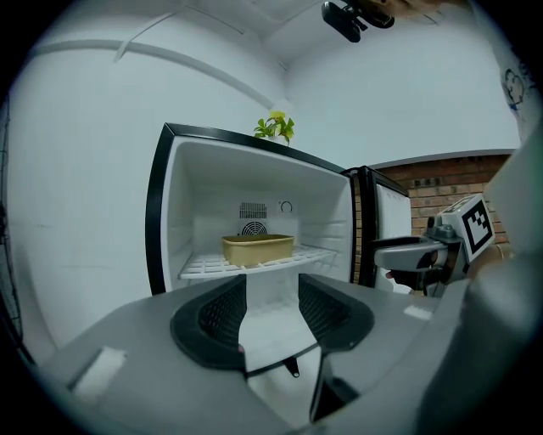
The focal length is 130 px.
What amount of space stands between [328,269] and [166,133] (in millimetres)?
458

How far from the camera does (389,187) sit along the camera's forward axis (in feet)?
1.01

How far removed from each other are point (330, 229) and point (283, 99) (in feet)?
4.35

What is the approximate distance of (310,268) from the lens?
40.1 centimetres

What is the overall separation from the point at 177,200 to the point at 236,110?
901 mm

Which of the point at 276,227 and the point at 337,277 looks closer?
the point at 337,277

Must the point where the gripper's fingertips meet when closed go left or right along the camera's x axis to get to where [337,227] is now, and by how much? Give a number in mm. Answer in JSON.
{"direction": "right", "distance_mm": 164}

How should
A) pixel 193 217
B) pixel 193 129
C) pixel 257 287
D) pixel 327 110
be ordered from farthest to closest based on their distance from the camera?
pixel 327 110, pixel 257 287, pixel 193 217, pixel 193 129

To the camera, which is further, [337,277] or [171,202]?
[337,277]

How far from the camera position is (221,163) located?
206 millimetres

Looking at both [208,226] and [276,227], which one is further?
[276,227]

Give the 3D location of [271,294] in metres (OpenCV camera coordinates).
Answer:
(-0.005, 0.278, 0.405)

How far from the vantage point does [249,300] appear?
36.7 centimetres

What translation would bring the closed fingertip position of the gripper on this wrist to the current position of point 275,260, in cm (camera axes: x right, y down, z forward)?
(-0.3, 4.5, 15.7)

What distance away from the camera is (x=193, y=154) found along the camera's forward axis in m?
0.16

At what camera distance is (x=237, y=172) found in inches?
9.63

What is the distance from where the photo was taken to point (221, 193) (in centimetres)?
34.2

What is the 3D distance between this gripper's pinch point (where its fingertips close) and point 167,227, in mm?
144

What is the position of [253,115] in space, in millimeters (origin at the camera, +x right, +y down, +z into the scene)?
(-149, -745, 811)

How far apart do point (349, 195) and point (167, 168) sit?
36.6cm

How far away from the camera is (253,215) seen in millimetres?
391

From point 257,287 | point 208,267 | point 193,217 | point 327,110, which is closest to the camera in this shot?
point 208,267

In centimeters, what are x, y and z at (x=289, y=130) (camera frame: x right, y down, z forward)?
(4.5, -22.8, 30.9)

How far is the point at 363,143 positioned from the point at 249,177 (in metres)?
0.76

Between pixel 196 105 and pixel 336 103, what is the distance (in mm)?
949

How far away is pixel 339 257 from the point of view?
1.014 feet

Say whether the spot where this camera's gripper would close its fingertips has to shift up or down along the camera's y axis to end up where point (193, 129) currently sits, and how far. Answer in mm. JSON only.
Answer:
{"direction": "up", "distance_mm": 172}
